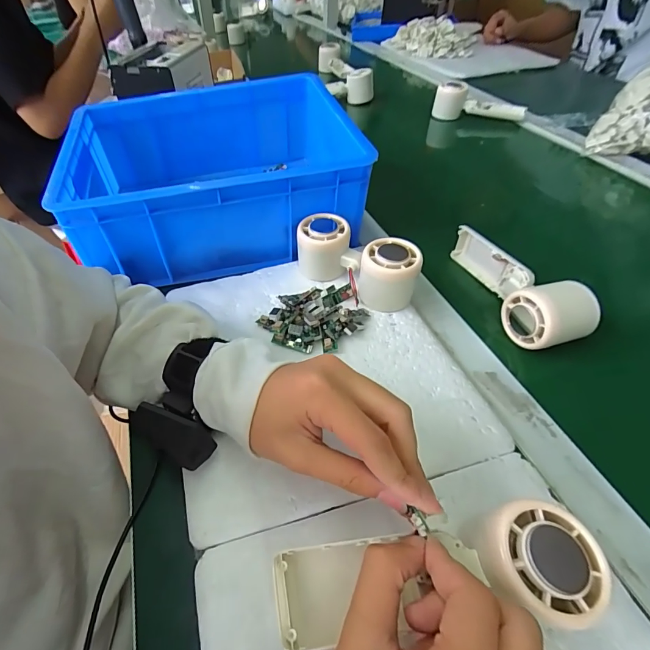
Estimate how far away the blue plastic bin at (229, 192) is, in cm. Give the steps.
Edges: (44, 206), (377, 151)
Physical span ≈ 44.2 cm
Apparent span = √((377 - 44)² + (206 - 151)²) = 338 px
Focal length ≈ 380 px
Depth = focal length · physical span / apparent span = 380 · 44.2 / 338 = 49.7 cm
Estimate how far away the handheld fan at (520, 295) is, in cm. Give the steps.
Edges: (449, 254), (598, 327)
Physical span ≈ 16.9 cm
Apparent span = √((598 - 449)² + (327 - 254)²) = 166 px
Depth = focal length · physical span / apparent span = 380 · 16.9 / 166 = 38.7 cm
